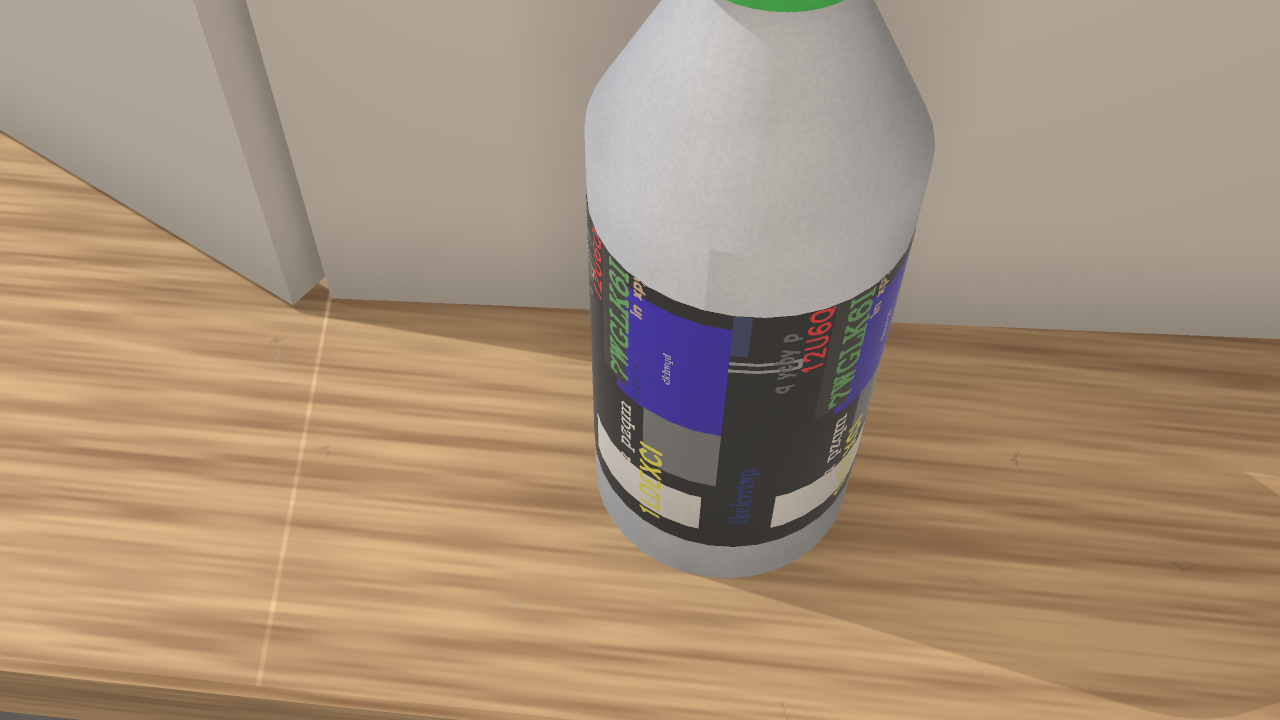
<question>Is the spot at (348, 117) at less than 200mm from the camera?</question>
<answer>no</answer>
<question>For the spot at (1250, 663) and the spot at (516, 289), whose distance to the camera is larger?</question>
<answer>the spot at (516, 289)</answer>
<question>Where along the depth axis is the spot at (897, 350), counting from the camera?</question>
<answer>approx. 331mm</answer>
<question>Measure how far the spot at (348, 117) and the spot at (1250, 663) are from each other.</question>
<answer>approx. 237mm</answer>
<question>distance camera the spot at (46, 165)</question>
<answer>approx. 370mm</answer>
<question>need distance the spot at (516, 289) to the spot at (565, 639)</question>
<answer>approx. 98mm</answer>
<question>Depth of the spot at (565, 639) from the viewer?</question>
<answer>approx. 280mm</answer>
